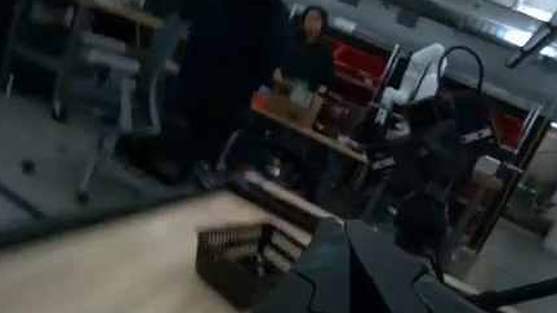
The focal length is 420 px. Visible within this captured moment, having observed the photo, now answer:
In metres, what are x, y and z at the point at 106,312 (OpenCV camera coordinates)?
(-0.158, 0.144, 0.394)

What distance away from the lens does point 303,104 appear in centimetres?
312.5

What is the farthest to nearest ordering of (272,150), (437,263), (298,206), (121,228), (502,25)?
(502,25), (272,150), (298,206), (437,263), (121,228)

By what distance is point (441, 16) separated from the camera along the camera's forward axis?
14.344 feet

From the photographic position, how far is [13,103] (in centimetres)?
335.0

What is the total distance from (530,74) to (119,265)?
4.795 meters

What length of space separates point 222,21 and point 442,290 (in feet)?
8.431

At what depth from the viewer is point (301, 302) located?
63 millimetres

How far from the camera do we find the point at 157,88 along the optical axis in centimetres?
298.5

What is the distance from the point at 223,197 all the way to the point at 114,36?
3.051 metres

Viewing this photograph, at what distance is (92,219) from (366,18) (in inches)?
178.99

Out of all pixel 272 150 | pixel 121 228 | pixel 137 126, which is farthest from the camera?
pixel 272 150

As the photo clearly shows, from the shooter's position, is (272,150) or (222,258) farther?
(272,150)

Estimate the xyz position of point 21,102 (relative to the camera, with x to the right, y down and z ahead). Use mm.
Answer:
(-2005, -422, 3443)

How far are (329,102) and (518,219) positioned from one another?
2.678 m

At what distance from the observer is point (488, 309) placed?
2.294ft

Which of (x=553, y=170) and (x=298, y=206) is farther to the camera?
(x=553, y=170)

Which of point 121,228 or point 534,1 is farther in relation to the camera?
point 534,1

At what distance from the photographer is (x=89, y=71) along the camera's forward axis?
292.2 cm

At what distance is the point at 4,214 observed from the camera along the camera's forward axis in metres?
2.009

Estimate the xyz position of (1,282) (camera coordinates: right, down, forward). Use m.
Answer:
(-0.241, 0.111, 0.381)

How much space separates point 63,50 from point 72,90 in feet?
2.658

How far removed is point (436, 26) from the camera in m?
4.401
